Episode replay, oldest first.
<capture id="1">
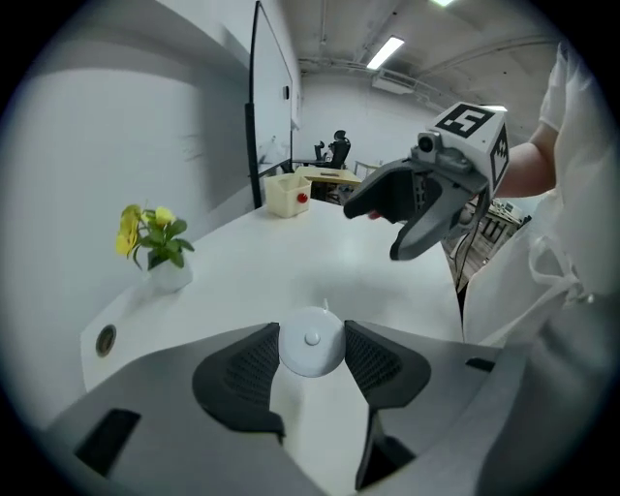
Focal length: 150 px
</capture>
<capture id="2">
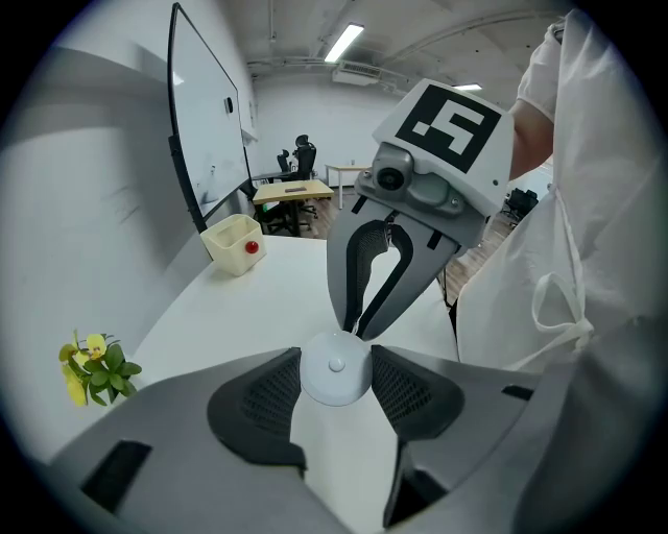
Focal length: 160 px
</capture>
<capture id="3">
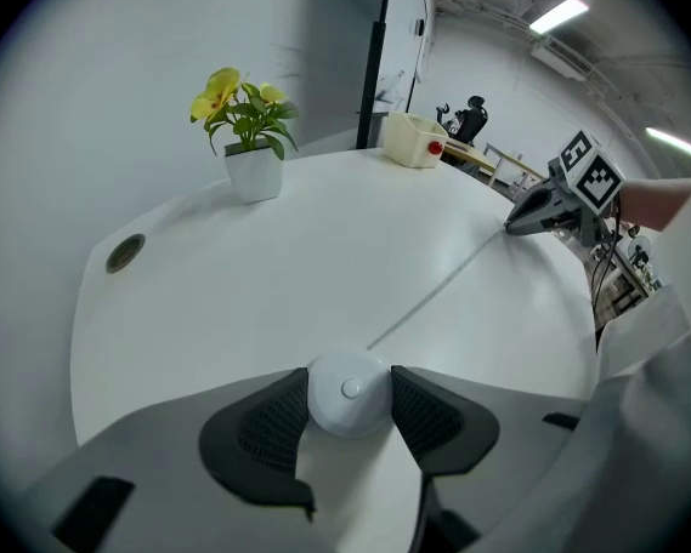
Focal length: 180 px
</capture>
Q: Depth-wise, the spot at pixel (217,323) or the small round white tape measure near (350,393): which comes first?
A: small round white tape measure near (350,393)
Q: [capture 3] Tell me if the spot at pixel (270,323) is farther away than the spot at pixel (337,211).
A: No
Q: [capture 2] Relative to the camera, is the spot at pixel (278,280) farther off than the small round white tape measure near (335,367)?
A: Yes
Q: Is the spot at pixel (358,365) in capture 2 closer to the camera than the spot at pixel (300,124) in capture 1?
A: Yes
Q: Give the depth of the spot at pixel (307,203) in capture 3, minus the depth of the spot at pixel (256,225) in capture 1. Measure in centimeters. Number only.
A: -17.0
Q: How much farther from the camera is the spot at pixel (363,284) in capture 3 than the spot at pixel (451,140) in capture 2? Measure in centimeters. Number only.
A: 7.4
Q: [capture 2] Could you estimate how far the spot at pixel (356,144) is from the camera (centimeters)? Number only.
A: 355.4
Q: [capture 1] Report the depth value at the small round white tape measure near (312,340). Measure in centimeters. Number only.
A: 10.2
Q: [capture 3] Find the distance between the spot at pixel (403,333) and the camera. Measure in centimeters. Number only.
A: 13.2
